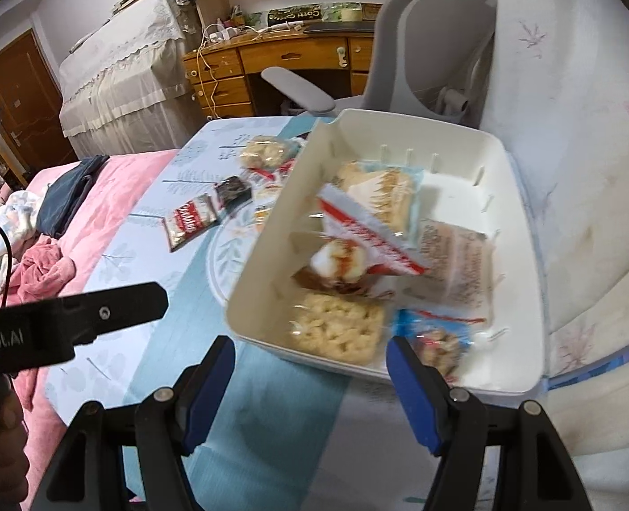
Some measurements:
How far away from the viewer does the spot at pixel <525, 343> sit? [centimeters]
Roughly 16.4 centimeters

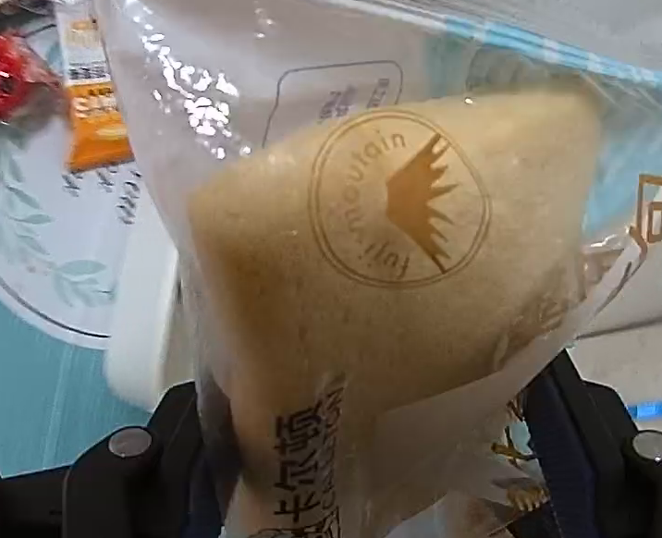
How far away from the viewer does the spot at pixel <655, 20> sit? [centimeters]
Roughly 43.8 centimeters

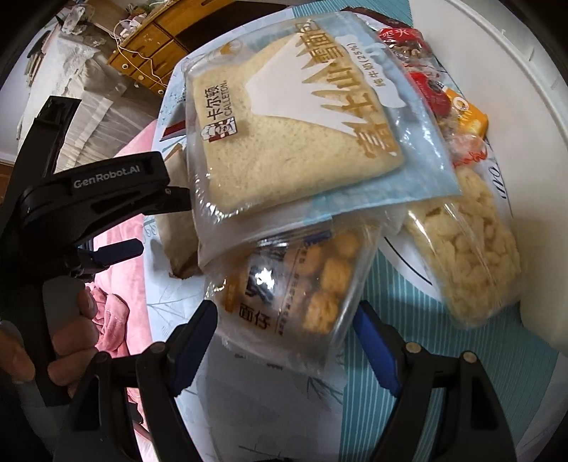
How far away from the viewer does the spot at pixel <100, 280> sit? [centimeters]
Roughly 52.1 centimeters

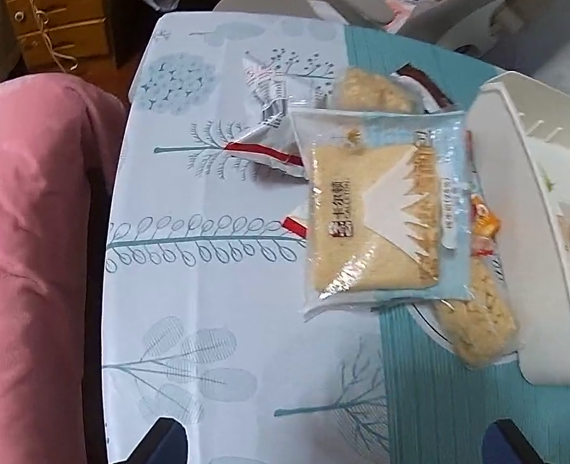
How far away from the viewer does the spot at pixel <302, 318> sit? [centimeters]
Roughly 27.9 centimeters

